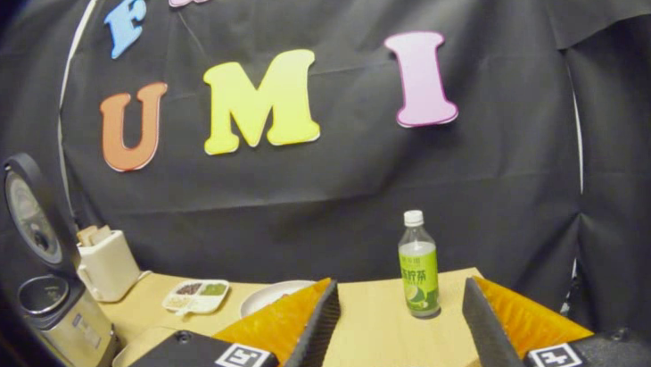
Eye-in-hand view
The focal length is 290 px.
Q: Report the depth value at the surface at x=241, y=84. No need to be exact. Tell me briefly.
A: About 746 mm.
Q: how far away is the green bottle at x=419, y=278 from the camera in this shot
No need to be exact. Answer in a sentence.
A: Its depth is about 401 mm.
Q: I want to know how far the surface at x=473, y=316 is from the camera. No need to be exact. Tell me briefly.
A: 108 mm from the camera.
